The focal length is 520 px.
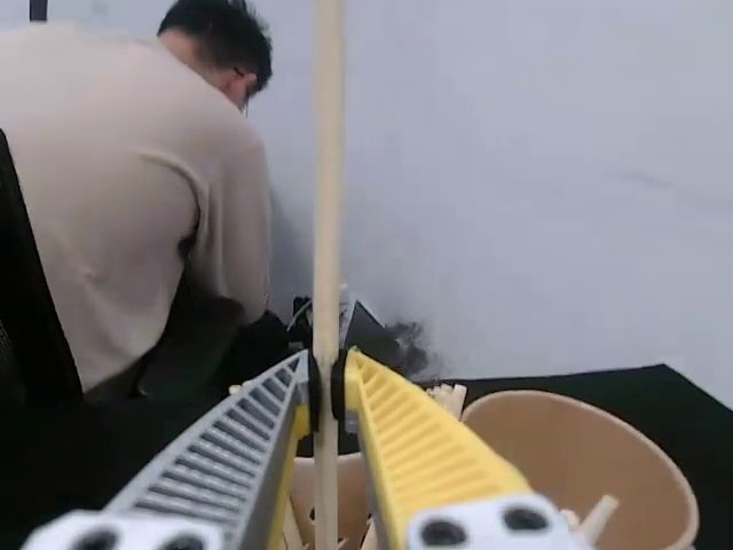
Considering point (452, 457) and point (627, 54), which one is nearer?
point (452, 457)

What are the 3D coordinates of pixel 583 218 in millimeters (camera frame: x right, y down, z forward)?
(305, -84, 729)

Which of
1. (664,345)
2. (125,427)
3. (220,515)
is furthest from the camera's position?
(664,345)

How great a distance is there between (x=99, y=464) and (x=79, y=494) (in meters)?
0.026

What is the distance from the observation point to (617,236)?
0.692m

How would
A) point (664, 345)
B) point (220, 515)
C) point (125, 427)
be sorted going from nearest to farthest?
point (220, 515), point (125, 427), point (664, 345)

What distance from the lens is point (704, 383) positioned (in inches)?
24.08

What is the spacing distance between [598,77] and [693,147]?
16.5cm

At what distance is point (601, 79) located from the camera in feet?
2.321

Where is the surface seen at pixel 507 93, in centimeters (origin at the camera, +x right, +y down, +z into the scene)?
(22.3, -29.1, 81.8)

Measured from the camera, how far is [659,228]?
0.650 metres

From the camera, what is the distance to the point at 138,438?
1.294 feet

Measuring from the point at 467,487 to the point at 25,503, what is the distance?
357mm

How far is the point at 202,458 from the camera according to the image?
0.296 ft

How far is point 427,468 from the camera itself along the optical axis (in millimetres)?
91

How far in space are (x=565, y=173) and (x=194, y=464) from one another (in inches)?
29.71

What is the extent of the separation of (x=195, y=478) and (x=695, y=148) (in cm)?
70.8

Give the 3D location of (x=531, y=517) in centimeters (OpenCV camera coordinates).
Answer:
(2.4, 3.5, 7.6)

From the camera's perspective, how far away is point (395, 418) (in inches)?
4.18

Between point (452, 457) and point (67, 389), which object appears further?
point (67, 389)

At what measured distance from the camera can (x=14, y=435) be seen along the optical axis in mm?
374

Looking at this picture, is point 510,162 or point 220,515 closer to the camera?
point 220,515

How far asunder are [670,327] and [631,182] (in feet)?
0.624
